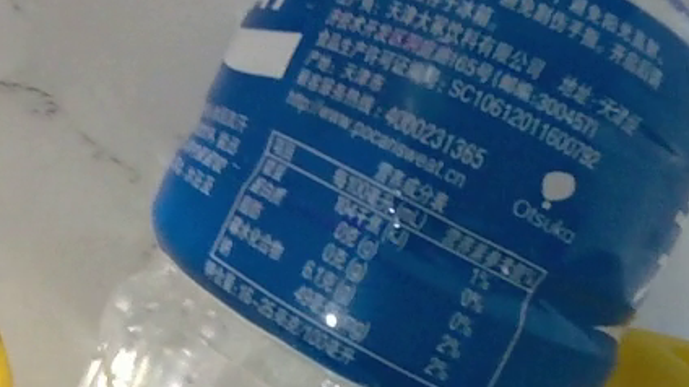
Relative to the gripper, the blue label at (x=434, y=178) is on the right.
